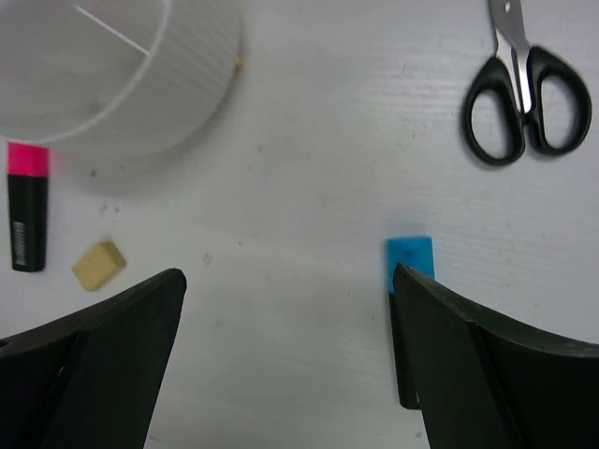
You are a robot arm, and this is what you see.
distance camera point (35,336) 8.1 cm
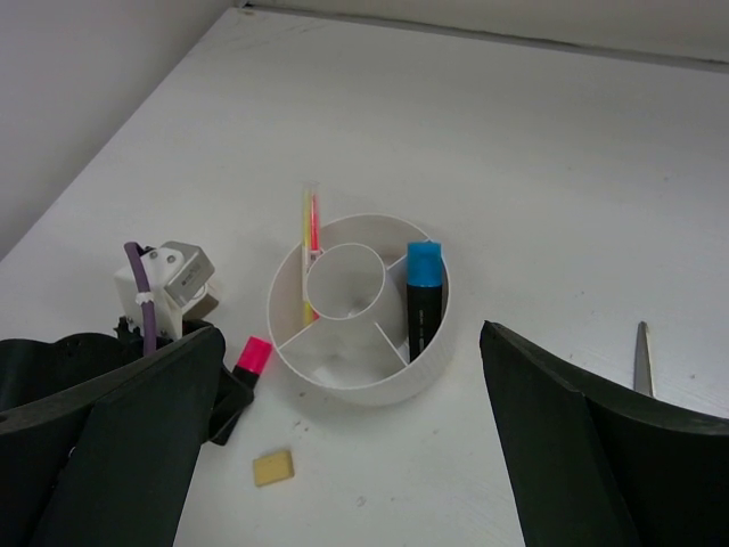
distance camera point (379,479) 37.1 cm
